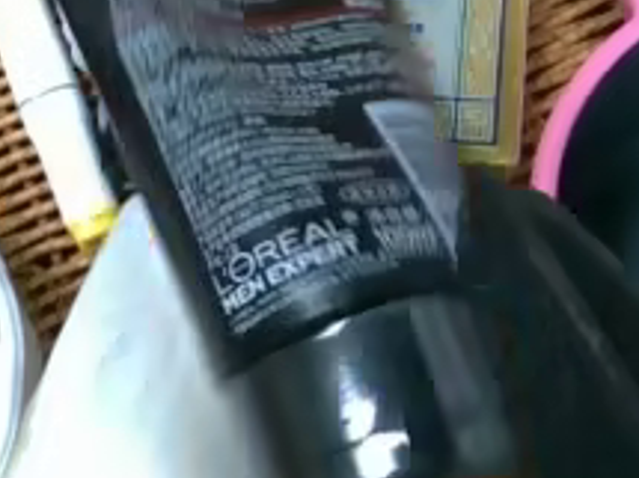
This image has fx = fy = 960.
Estimate the real-world distance between the spot at pixel [161, 4] and the black squeeze tube near [280, 132].
[a] 58 millimeters
[b] 36 millimeters
[c] 22 millimeters
b
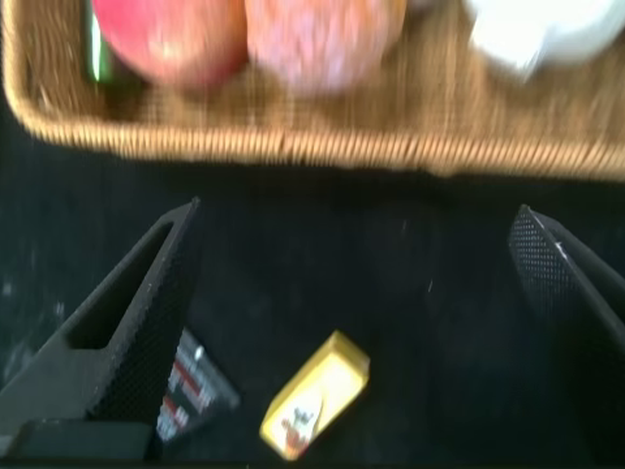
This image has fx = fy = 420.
Estimate the real-world distance between the spot at pixel [46, 309] and the carton near [314, 394].
[a] 189 millimeters
[b] 402 millimeters
[c] 854 millimeters
a
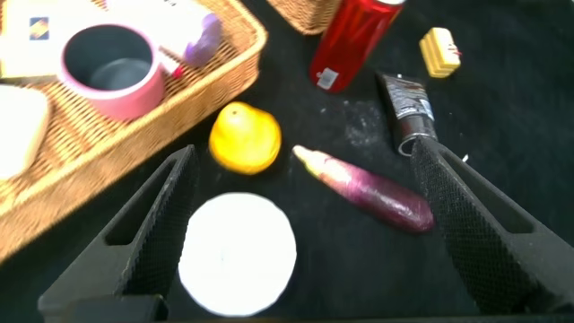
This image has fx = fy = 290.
Estimate the real-world distance between the spot at pixel [272, 212] and the disc near [238, 254].
[a] 85 millimeters
[b] 51 millimeters
[c] 18 millimeters
[d] 30 millimeters
b
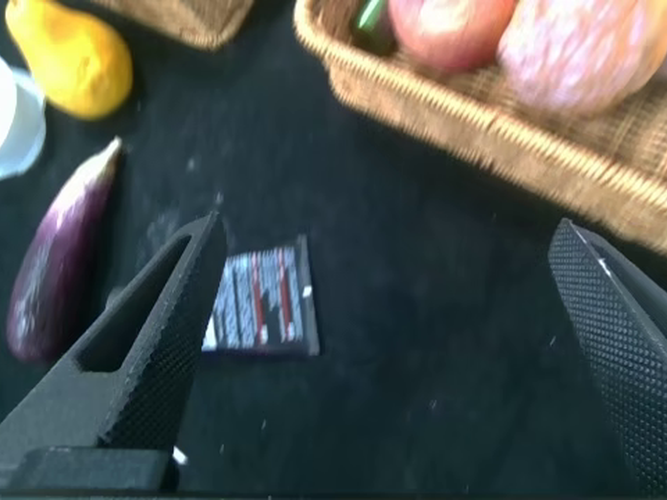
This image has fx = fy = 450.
Estimate the real-world distance between the spot at pixel [261, 361] and the tube near [261, 299].
[a] 198 millimeters
[b] 93 millimeters
[c] 419 millimeters
[d] 44 millimeters
d
